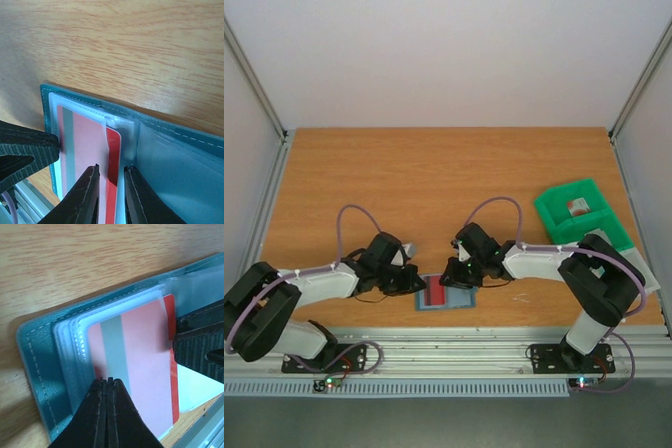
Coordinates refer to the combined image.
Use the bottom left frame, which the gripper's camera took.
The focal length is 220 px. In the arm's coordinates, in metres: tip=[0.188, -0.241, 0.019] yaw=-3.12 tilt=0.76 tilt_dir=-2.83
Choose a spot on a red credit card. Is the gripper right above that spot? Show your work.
Red credit card: pixel (138, 360)
Where the gripper would land: (90, 379)
Error right in the picture: about 0.021 m
Error up in the picture: about 0.008 m
Picture right, in the arm's axes = (cos(yaw), sin(yaw)) = (cos(-3.12), sin(-3.12)) = (-1.000, -0.022)
Picture up, in the arm's axes = (-sin(yaw), cos(yaw)) = (0.022, -1.000)
Move = error right * picture right + error up * picture up = 0.021 * (-1.000, -0.022) + 0.008 * (0.022, -1.000) = (-0.021, -0.008) m
Target = tip + move = (0.188, -0.241) + (-0.021, -0.008) = (0.167, -0.249) m
Length of the move = sqrt((-0.021)^2 + (-0.008)^2) = 0.022 m
Lined up (within 0.02 m)? 0.022 >= 0.02, so no
